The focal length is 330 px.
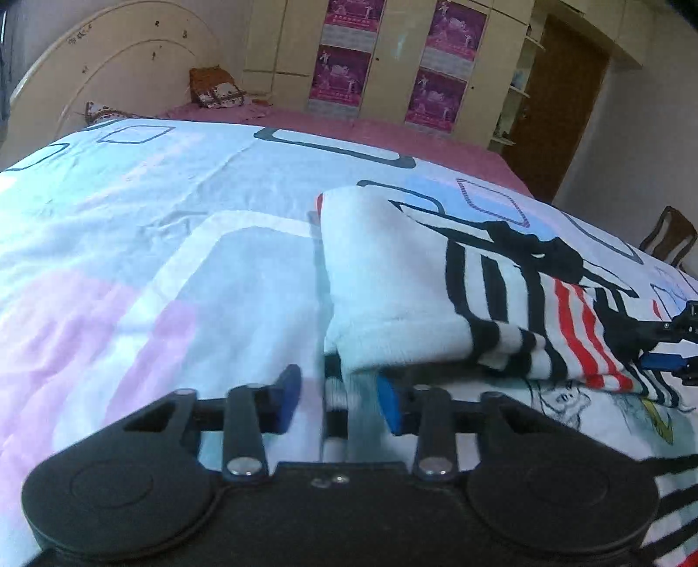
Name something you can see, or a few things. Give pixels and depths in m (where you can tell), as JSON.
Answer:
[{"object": "small white garment", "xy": [401, 279]}, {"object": "pink bedspread", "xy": [350, 131], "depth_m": 1.441}, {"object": "wooden chair", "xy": [668, 236]}, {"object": "patterned bedsheet", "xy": [152, 243], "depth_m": 0.212}, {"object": "brown door", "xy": [554, 105], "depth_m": 2.246}, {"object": "headboard", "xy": [118, 65], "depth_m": 0.748}]

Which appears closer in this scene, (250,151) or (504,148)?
(250,151)

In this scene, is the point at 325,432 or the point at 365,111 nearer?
the point at 325,432

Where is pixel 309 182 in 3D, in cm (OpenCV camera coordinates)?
(-4.0, -12.9, 33.7)

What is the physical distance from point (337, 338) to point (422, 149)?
1.514 metres

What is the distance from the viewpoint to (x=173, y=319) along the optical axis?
0.169 metres

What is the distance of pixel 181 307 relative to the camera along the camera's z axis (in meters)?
0.176

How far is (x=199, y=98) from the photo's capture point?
1.372 metres

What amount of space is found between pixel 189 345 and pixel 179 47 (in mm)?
1711

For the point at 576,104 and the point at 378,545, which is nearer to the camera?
the point at 378,545

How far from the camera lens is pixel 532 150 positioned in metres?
2.592

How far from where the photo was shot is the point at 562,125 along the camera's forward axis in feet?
7.767

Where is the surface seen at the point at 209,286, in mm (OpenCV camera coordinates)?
(-86, -9, 193)

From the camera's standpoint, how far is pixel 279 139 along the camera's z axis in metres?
0.435

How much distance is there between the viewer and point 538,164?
8.809 feet

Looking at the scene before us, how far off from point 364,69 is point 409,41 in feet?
1.350

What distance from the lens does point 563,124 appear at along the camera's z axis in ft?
7.749

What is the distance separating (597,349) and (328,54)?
2489 mm
